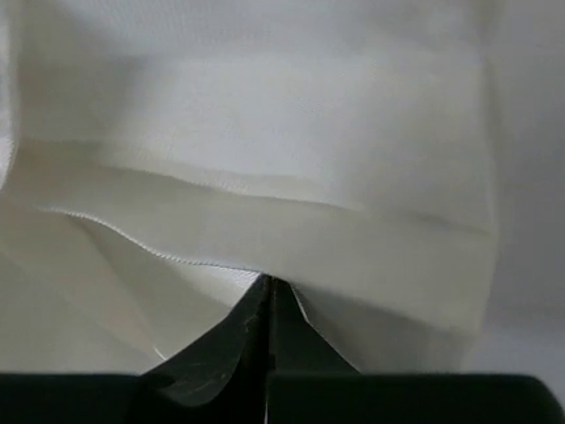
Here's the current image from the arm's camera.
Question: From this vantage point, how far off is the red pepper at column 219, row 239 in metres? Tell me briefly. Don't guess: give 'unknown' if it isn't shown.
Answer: unknown

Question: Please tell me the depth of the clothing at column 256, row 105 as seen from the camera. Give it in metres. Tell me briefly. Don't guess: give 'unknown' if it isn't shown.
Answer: Depth: 0.109 m.

